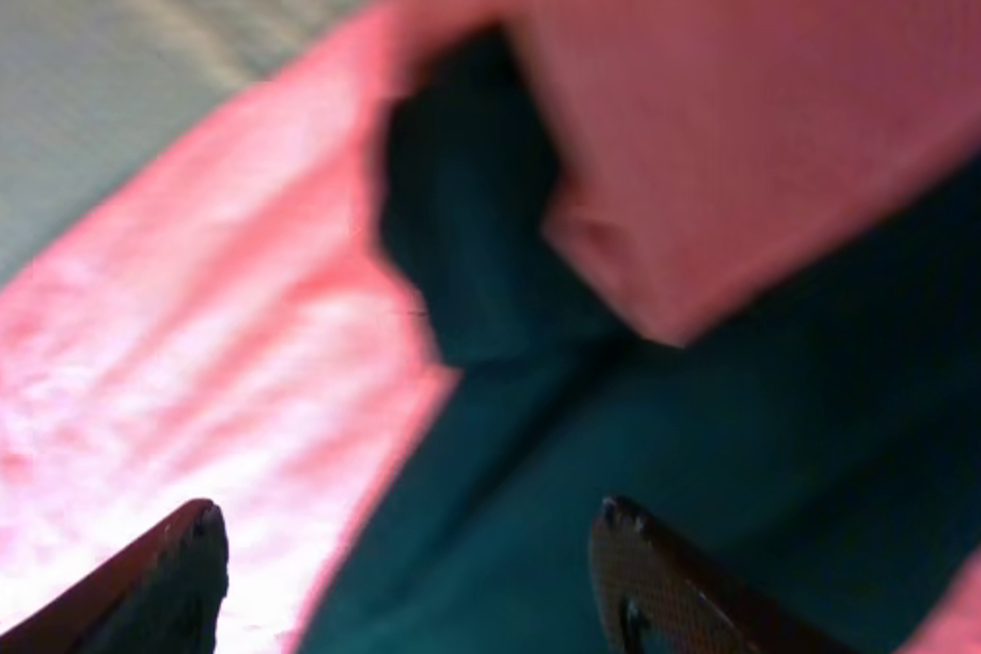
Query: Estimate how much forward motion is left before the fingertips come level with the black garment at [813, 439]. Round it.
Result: 5 centimeters or so.
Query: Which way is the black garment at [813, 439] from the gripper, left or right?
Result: For the black garment at [813, 439], it's right.
